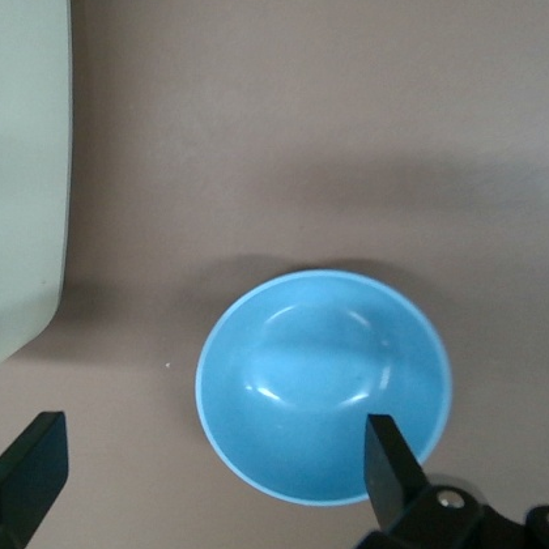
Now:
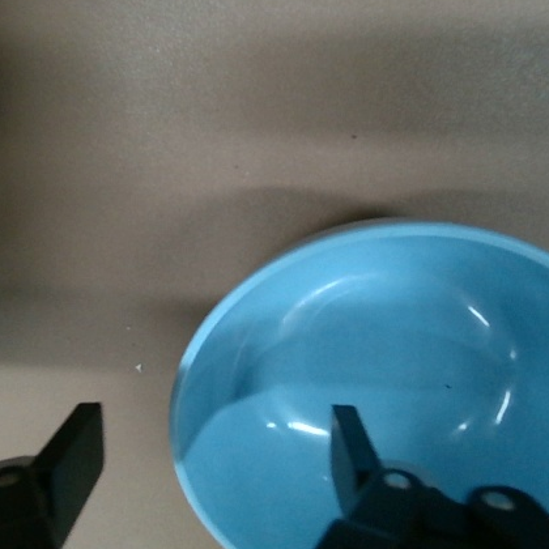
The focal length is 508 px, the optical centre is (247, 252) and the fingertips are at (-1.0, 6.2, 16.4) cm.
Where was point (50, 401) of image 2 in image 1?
[107, 389]
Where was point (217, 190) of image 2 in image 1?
[224, 255]
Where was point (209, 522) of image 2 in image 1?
[220, 451]
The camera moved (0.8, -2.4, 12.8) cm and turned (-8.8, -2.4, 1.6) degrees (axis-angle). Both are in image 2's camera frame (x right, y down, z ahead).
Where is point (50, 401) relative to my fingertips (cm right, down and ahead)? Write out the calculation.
In image 1: (107, 389)
Lens distortion: small
With the camera's turn undone = (107, 389) rotated by (8.8, 2.4, -1.6) degrees = (136, 310)
Shift in y = 310 - 401 = -91 px
Pixels from centre = 310 - 252 = 58 px
Depth = (focal length * move down - pixels from centre * move ahead) / shift = (508 * (-2.4) - 58 * 12.8) / (-91) = (-1219.2 - 742.4) / (-91) = -1961.6 / (-91) = 21.6 cm
Right of the camera = (x - centre x) * depth / focal length = (50 - 247) * 21.6 / 508 = -8.4 cm
Down from the camera = (y - centre y) * depth / focal length = (401 - 252) * 21.6 / 508 = 6.3 cm
Offset = (right, down, depth) - fingertips = (-8.4, 6.3, 21.6) - (-1.0, 6.2, 16.4) = (-7.4, 0.1, 5.2) cm
Between the fingers? no
